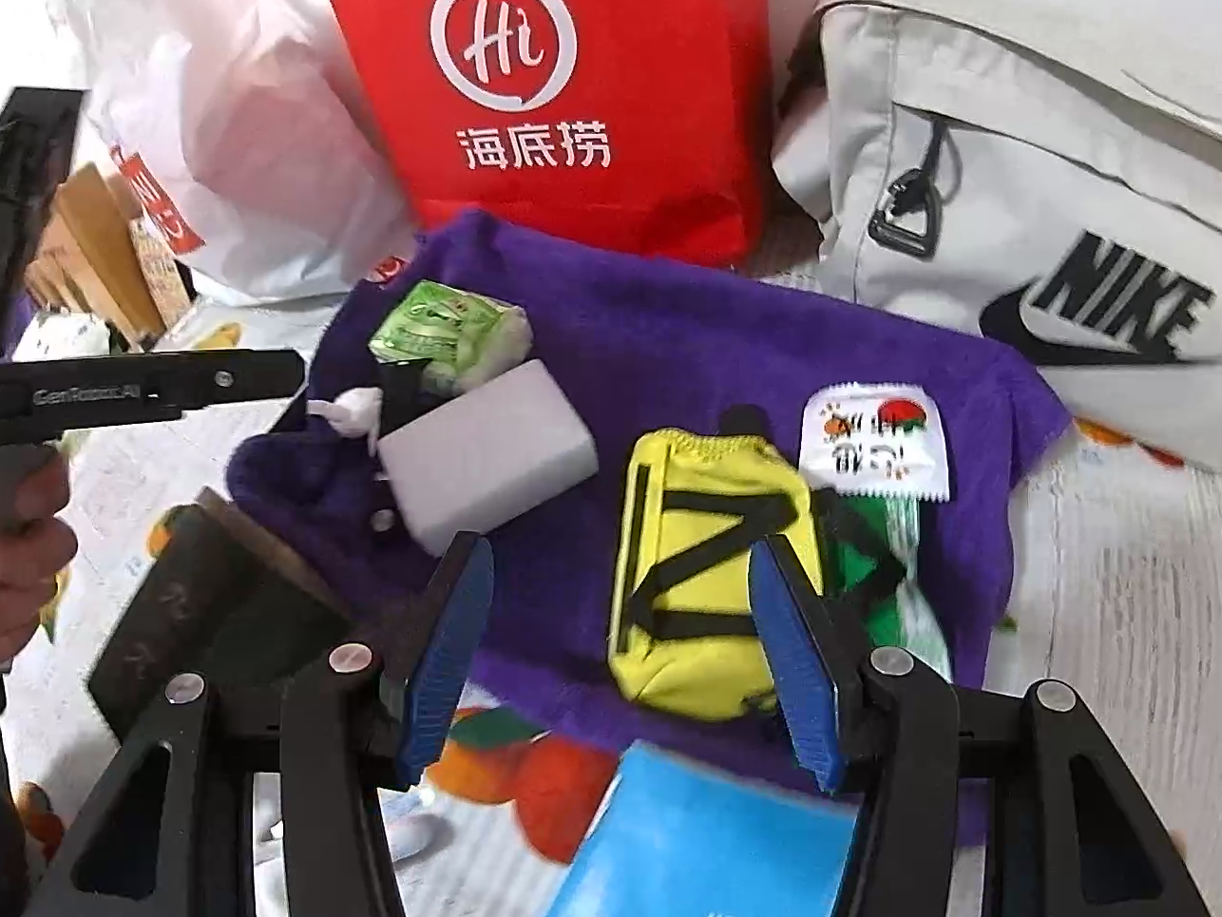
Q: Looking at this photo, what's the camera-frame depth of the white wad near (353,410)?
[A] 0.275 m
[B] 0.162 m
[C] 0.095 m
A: [A]
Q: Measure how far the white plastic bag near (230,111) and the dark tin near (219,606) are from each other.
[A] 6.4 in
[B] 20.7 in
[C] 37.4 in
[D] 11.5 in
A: [D]
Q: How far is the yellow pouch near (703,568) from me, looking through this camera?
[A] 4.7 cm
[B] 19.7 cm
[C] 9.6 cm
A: [B]
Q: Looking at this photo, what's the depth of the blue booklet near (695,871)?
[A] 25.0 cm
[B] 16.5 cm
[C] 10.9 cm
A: [C]
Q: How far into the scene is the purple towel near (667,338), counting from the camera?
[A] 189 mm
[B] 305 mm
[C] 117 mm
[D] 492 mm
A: [B]
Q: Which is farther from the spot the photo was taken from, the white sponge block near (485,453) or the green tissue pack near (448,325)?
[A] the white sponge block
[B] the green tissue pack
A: [B]
